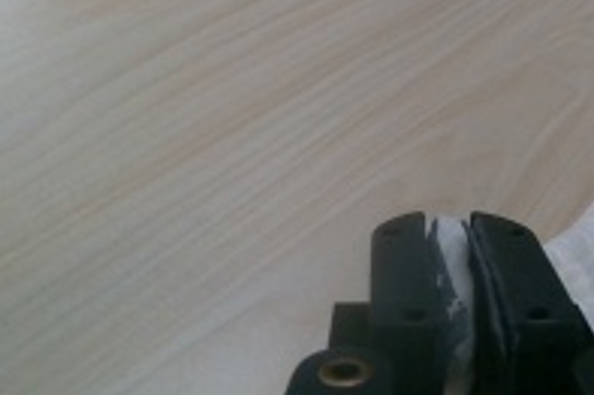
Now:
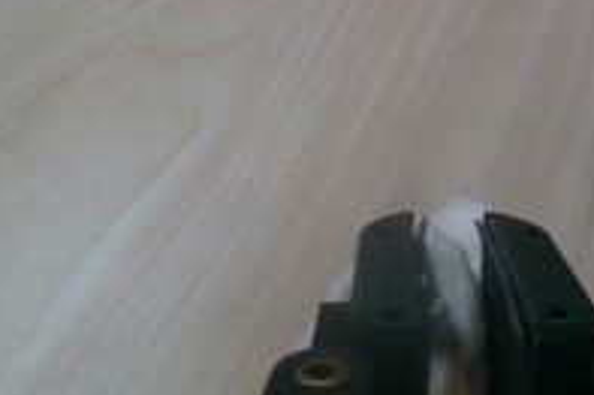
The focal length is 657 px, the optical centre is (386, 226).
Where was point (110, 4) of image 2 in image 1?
[538, 43]
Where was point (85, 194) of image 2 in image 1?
[538, 109]
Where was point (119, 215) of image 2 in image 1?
[551, 119]
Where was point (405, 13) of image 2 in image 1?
out of view
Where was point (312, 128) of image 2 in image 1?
out of view
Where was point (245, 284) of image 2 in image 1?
out of view
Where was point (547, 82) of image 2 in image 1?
out of view
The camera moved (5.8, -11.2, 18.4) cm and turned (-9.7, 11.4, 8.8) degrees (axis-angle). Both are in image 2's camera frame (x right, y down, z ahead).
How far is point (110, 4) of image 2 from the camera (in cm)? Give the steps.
Same point in image 1: (538, 43)
Lens distortion: small
Corrected for the turn = (538, 43) rotated by (9.7, -11.4, -8.8) degrees = (371, -91)
Parallax in x = 371 - 110 = 261 px
Pixels from centre = 371 - 386 = -15 px
Depth = (focal length * move right - pixels from centre * move ahead) / parallax = (657 * 5.8 - (-15) * 18.4) / 261 = (3810.6 - (-276)) / 261 = 4086.6 / 261 = 15.7 cm
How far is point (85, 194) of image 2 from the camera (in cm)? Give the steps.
Same point in image 1: (538, 109)
Lens distortion: small
Corrected for the turn = (538, 109) rotated by (9.7, -11.4, -8.8) degrees = (380, -19)
Parallax in x = 380 - 85 = 295 px
Pixels from centre = 380 - 386 = -6 px
Depth = (focal length * move right - pixels from centre * move ahead) / parallax = (657 * 5.8 - (-6) * 18.4) / 295 = (3810.6 - (-110.4)) / 295 = 3921 / 295 = 13.3 cm
